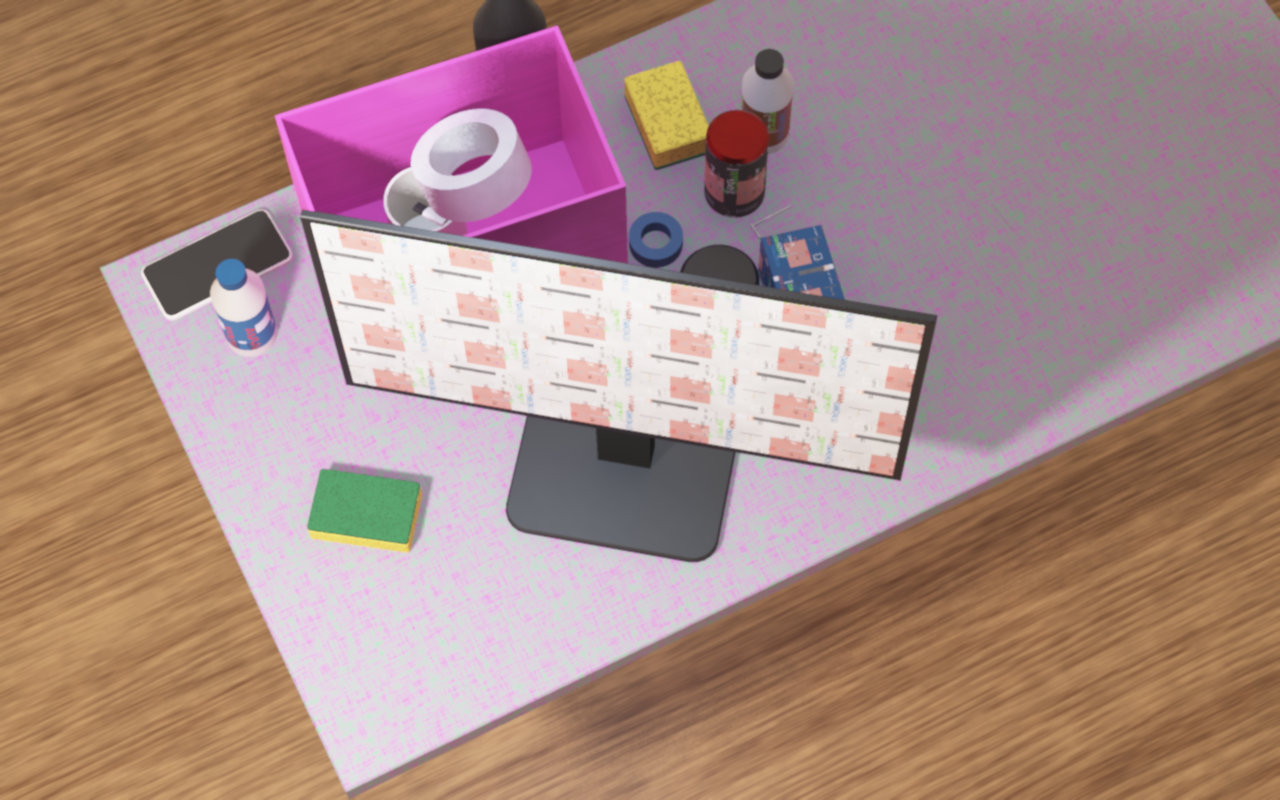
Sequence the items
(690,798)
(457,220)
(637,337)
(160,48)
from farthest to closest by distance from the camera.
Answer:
1. (160,48)
2. (690,798)
3. (457,220)
4. (637,337)

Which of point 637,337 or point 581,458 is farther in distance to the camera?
point 581,458

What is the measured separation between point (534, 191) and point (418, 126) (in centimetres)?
16.7

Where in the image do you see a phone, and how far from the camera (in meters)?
[199,259], 2.632 meters

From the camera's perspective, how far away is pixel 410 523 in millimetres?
2480

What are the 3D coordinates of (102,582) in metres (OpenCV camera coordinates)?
(-0.731, 0.248, 3.347)

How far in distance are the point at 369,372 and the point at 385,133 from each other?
286 mm

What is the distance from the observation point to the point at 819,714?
325.9 centimetres

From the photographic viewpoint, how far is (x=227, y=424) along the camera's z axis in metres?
2.56

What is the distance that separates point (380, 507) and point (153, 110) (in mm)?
1371

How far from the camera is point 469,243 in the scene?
2129 millimetres

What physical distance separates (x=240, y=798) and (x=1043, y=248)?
1.31 m

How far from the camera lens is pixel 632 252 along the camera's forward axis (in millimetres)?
2632

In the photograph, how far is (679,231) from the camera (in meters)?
2.63

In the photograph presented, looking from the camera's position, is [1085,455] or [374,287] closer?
[374,287]

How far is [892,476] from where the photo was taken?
2.40 metres

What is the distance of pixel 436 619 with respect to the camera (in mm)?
2468

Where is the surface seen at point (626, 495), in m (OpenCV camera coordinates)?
(-0.014, 0.097, 2.511)
